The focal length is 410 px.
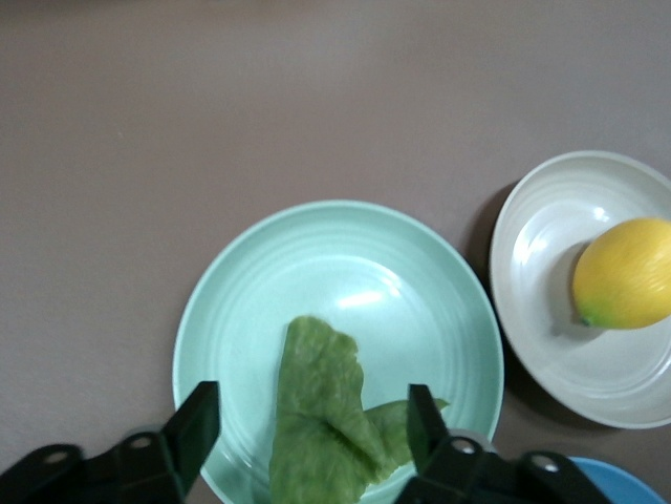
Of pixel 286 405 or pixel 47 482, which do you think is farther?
pixel 286 405

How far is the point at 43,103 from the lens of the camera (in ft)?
0.88

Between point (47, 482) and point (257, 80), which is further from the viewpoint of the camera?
point (257, 80)

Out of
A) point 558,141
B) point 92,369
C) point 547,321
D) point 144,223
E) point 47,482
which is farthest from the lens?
point 558,141

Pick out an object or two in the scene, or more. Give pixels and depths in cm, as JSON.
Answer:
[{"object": "lettuce", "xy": [315, 405], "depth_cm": 23.8}]

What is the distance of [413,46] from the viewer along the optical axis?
33.1 cm

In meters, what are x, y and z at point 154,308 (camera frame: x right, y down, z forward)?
(-0.115, 0.032, 0.253)

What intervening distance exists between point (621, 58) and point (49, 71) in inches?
18.52

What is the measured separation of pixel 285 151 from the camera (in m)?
0.29

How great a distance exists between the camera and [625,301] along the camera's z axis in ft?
0.83

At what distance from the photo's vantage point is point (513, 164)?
1.068 feet

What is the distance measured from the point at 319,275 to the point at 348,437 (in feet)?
0.33

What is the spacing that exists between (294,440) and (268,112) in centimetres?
22.1

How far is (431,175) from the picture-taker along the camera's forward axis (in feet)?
1.01

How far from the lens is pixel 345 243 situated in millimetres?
274

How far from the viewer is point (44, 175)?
0.26m

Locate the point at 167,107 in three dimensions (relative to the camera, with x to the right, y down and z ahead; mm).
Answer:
(-120, -104, 282)

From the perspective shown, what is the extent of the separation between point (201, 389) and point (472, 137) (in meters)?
0.28
